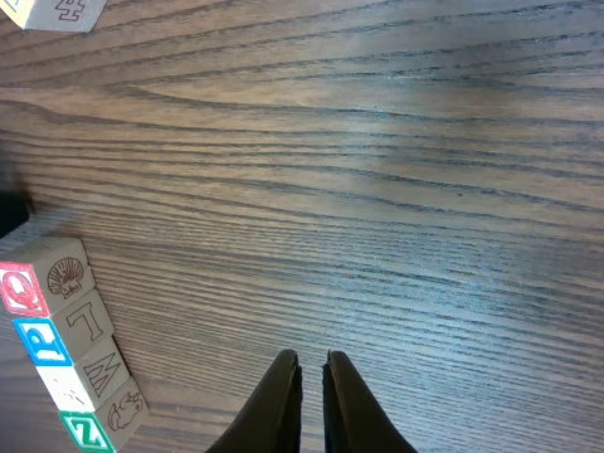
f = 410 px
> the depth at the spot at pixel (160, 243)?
19.8 cm.
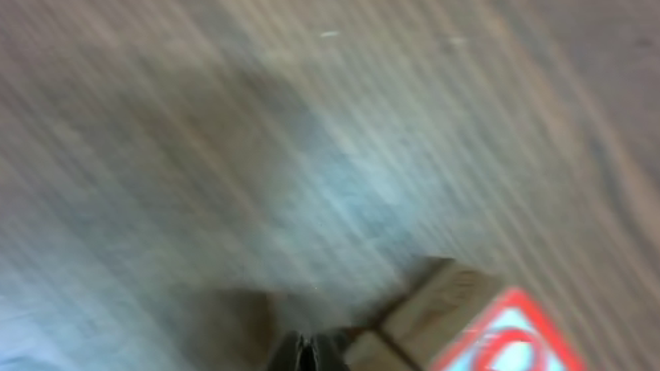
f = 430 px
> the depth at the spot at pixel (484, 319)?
9.7 cm.
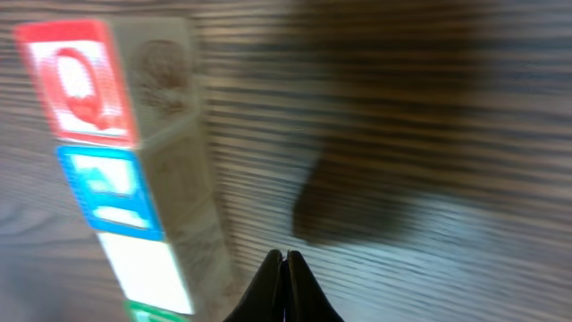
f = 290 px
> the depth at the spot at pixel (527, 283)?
8.0 cm.
